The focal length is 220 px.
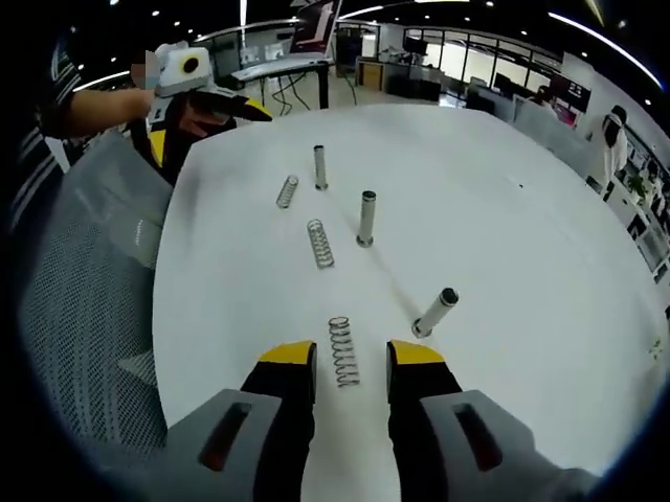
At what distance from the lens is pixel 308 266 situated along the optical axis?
198mm

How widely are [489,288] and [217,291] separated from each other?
0.848ft

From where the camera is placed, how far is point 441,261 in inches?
7.94

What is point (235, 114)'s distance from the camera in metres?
0.235

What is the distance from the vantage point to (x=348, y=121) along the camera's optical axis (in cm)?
46.5

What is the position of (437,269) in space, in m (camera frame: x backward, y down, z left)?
(-0.196, 0.020, -0.087)

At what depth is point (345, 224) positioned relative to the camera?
0.233m

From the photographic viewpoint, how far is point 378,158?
0.335 meters

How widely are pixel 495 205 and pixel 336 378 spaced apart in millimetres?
306

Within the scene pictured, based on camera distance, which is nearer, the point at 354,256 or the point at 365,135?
the point at 354,256

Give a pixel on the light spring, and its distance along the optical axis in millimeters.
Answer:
[343, 351], 148 millimeters

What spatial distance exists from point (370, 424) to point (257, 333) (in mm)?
108

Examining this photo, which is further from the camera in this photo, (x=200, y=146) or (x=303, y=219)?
(x=200, y=146)

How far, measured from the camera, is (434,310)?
0.405 feet

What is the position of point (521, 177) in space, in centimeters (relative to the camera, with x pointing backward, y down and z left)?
(-34.5, -15.2, -38.2)

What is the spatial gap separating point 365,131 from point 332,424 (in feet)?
1.570

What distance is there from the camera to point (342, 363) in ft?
0.467

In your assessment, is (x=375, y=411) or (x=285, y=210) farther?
(x=285, y=210)
